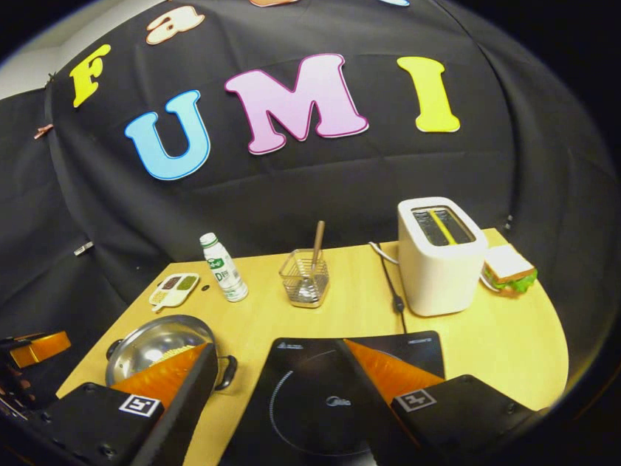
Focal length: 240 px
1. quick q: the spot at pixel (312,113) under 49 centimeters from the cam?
No.
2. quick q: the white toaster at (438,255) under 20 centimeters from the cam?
No.
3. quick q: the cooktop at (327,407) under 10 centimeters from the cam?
No.
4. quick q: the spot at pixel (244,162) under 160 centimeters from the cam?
Yes.
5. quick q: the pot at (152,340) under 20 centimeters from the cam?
No.
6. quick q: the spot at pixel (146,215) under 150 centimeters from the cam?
Yes.
